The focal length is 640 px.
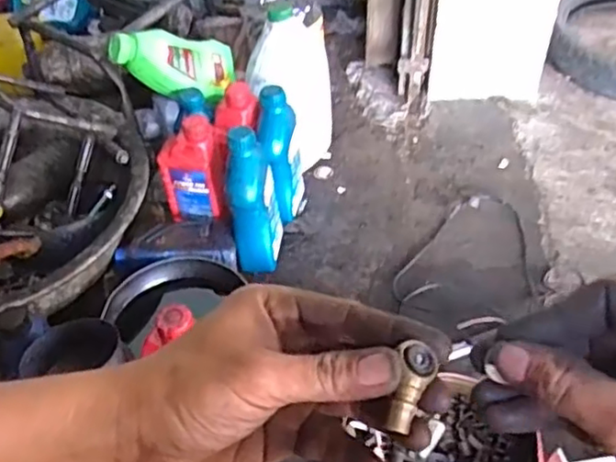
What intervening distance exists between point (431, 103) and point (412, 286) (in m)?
0.508

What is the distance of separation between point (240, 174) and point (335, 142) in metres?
0.383

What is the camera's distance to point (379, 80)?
146.1 cm

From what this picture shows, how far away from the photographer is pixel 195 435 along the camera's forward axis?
0.913 feet

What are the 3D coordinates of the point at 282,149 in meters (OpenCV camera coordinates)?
(-0.045, -0.138, 1.085)

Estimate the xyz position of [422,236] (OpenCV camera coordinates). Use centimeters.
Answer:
(19.1, 1.0, 109.9)

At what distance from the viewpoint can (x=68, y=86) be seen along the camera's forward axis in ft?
4.515

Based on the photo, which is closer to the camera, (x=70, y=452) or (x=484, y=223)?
(x=70, y=452)

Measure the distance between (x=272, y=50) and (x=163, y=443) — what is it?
929mm

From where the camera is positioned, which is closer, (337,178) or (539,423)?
(539,423)

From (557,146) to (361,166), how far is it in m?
0.366

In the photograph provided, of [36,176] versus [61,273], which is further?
[36,176]

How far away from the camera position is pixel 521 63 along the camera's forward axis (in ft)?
4.305

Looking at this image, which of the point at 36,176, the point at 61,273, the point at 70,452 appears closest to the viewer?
the point at 70,452

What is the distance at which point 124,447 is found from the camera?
11.19 inches

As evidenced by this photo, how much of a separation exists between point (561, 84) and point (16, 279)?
1161mm

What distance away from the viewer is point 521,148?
1.244 metres

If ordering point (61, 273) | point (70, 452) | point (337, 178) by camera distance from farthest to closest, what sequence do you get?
point (337, 178) → point (61, 273) → point (70, 452)

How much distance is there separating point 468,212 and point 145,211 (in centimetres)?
60.4

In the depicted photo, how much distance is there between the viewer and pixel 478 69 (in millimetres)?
1345

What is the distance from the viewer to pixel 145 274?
3.281 ft

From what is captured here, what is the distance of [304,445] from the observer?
317mm

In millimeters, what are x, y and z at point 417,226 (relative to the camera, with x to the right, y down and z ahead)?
(185, -7, 1119)
